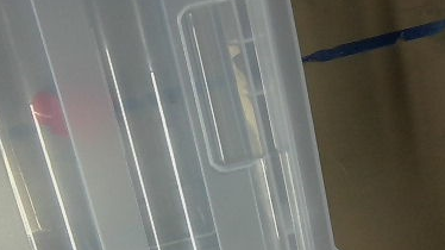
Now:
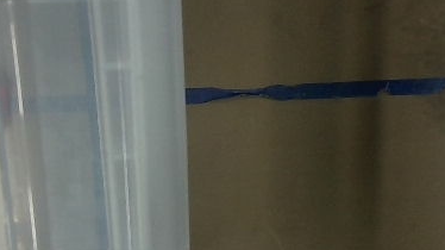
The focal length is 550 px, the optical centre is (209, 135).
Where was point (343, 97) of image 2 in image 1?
[371, 49]
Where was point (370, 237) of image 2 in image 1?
[412, 151]
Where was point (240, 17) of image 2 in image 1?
hidden
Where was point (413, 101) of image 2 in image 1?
[423, 42]
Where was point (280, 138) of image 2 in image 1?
[330, 89]
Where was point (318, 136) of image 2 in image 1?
[358, 82]
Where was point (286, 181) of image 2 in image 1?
[340, 121]
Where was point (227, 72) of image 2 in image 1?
hidden
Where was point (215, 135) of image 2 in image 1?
hidden
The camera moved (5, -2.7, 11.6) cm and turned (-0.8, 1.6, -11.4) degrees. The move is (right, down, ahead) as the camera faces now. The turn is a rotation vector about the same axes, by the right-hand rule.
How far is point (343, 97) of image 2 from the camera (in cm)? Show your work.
In image 1: (371, 49)
Lens distortion: small
With the camera's turn undone = (371, 49) rotated by (0.8, -1.6, 11.4) degrees = (369, 74)
Parallax in x = 369 - 343 = 26 px
Pixels from centre = 369 - 209 = 160 px
Depth = (focal length · move right - pixels from centre · move ahead) / parallax = (550 · 5 - 160 · 11.6) / 26 = (2750 - 1856) / 26 = 894 / 26 = 34.4 cm
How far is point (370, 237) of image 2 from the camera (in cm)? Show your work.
In image 1: (412, 151)
Lens distortion: small
With the camera's turn undone = (412, 151) rotated by (0.8, -1.6, 11.4) degrees = (388, 181)
Parallax in y = 181 - 237 = -56 px
Pixels from centre = 181 - 135 = 46 px
Depth = (focal length · move down - pixels from centre · move ahead) / parallax = (550 · (-2.7) - 46 · 11.6) / (-56) = (-1485 - 533.6) / (-56) = -2018.6 / (-56) = 36.0 cm
